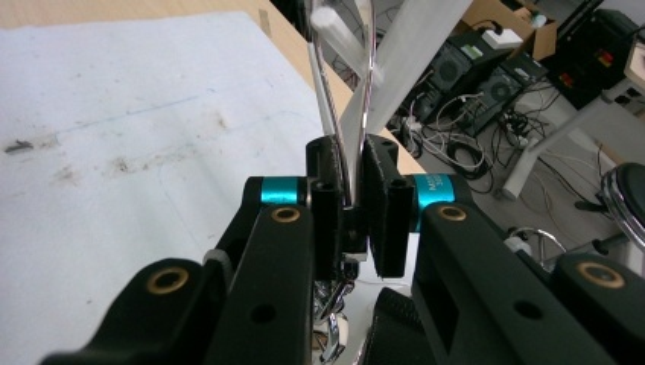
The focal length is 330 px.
Tell me if the spot at pixel <104, 137> is farther away than the spot at pixel <467, 66>.
no
Say which is more distant from the camera: the spot at pixel <435, 93> or the spot at pixel <271, 171>.
spot at pixel <435, 93>
Between the spot at pixel <104, 137> and the spot at pixel <95, 219>, what's the distance in cm? Digits only.
7.9
From the viewpoint of this shot, is the spot at pixel <72, 151> under 20 cm away?
no
depth check: the spot at pixel <55, 295> vs the spot at pixel <95, 219>, which is farther
spot at pixel <95, 219>
How far from the spot at pixel <435, 93> is the spot at pixel <55, 295> in cm? Digits only.
138.7
how far away is the spot at pixel <271, 171> from the spot at pixel <72, 151>
[cm] Digits only.
16.4
